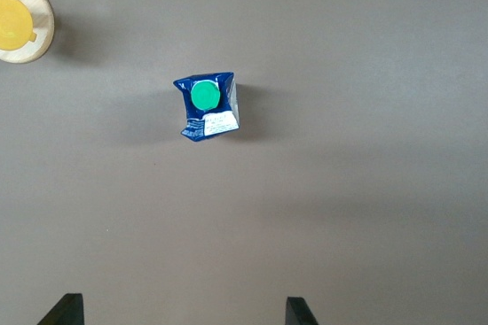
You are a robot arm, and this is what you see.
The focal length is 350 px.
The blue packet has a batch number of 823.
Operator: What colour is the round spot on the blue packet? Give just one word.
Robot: Green
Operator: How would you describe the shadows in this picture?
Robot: Soft and blurry-edged
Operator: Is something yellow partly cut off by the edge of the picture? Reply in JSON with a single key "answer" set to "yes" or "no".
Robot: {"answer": "yes"}
Operator: Find: distance between gripper tips and the spot seen at column 208, row 107. Reply in plain English.
Robot: 264 millimeters.
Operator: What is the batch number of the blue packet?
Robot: The batch number of the blue packet is 823.
